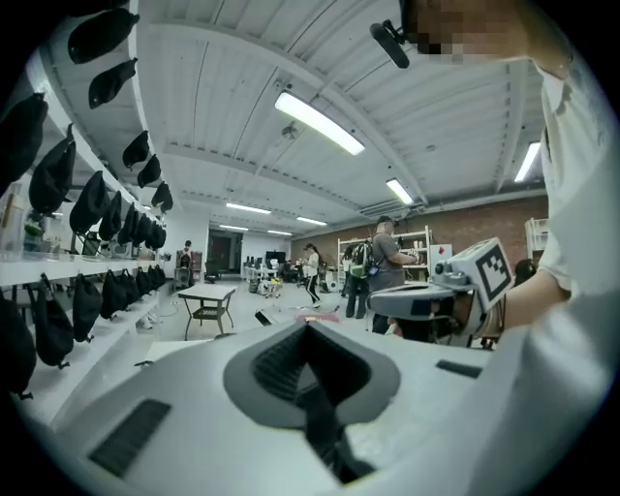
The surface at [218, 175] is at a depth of 8.9 feet.
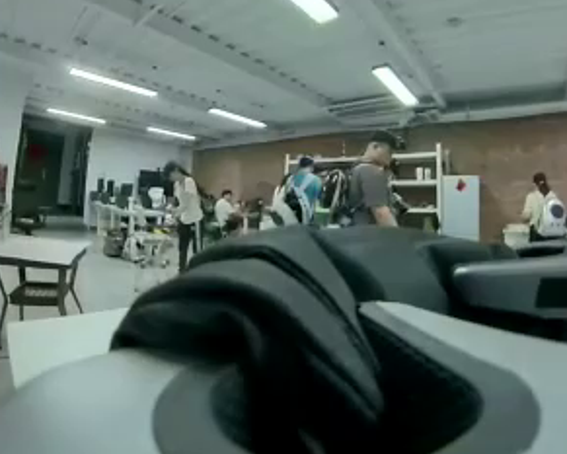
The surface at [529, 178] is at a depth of 11.0 feet.
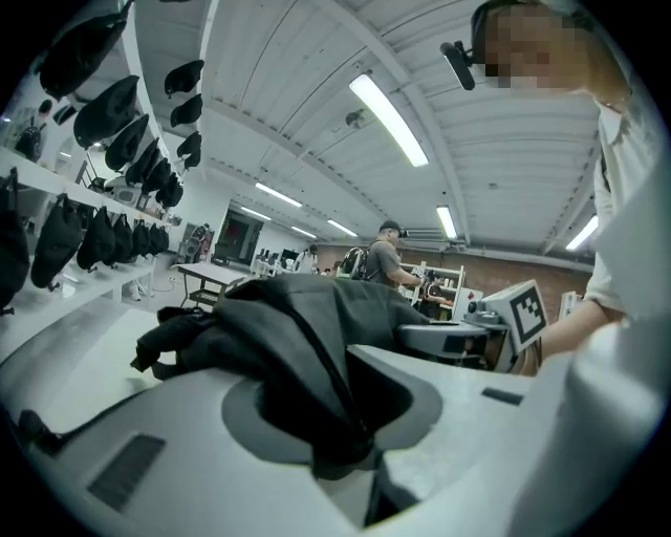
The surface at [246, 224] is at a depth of 14.3 feet.
